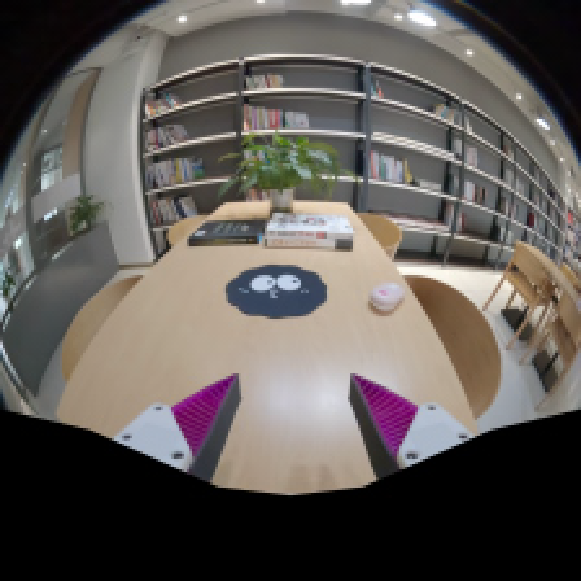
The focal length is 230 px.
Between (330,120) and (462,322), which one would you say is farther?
(330,120)

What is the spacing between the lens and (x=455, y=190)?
5.909ft

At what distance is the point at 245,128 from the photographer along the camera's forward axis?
5.390ft

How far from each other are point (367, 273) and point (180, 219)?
7.369ft

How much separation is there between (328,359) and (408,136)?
248.5 centimetres

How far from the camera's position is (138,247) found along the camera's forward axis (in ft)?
7.018

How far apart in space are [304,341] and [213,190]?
2347 mm

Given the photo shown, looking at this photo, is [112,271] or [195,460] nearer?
[195,460]

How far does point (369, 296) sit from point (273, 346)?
240 millimetres

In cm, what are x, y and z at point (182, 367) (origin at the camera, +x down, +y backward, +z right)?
(12.2, -31.4, -17.0)

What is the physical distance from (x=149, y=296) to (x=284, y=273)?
1.100ft

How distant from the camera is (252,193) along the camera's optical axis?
201.7cm

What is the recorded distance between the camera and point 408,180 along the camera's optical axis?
1.869 meters

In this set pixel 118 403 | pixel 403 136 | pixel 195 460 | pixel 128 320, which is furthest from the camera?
pixel 403 136

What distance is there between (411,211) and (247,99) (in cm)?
213.4

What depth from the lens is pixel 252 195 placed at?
2029 mm

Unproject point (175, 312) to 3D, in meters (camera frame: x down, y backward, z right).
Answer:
(0.047, -0.424, -0.239)

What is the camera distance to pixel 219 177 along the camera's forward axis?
1946 mm

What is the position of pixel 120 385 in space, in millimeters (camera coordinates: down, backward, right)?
(156, -264, -279)

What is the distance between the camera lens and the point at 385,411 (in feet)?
0.337

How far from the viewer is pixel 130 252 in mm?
2169

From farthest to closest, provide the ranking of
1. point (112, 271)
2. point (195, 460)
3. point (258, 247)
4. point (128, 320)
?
point (112, 271), point (258, 247), point (128, 320), point (195, 460)
